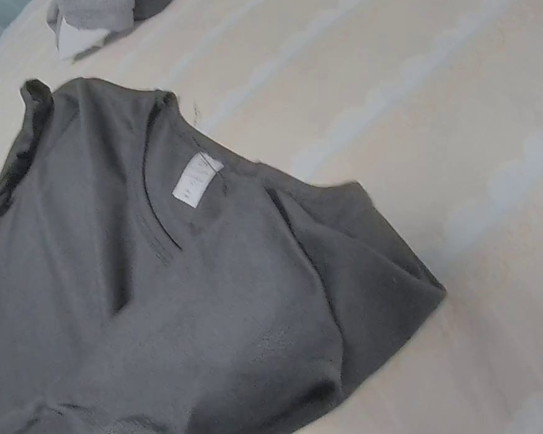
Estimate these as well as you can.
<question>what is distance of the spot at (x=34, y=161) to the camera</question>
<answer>27.7 cm</answer>
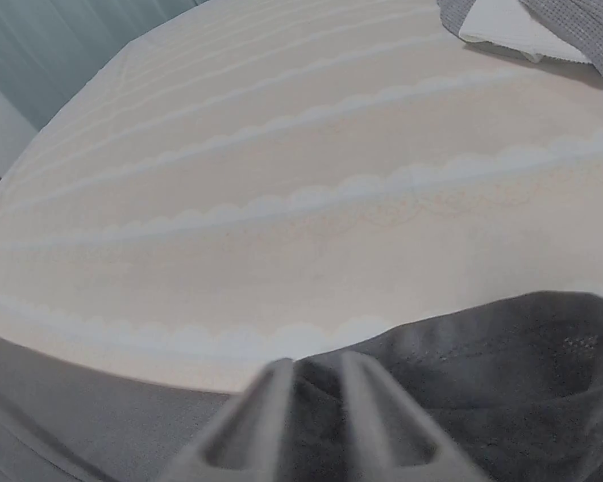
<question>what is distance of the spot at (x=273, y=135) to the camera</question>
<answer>20.4 cm</answer>
